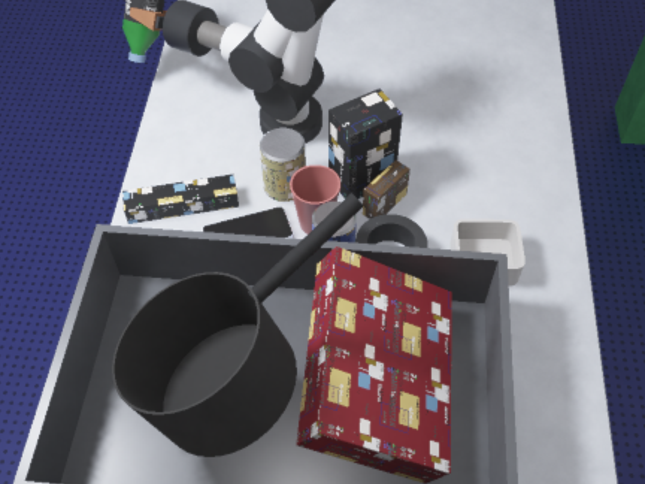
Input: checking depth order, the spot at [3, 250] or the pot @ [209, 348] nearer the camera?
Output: pot @ [209, 348]
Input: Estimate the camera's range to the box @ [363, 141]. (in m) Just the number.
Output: 1.21
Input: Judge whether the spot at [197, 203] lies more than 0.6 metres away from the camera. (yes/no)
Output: yes
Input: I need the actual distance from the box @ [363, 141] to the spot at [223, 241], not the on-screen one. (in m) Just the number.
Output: 0.27
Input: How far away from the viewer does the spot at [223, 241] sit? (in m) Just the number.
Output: 1.13
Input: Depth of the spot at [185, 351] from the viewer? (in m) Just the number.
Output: 1.06
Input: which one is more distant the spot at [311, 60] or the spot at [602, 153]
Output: spot at [602, 153]
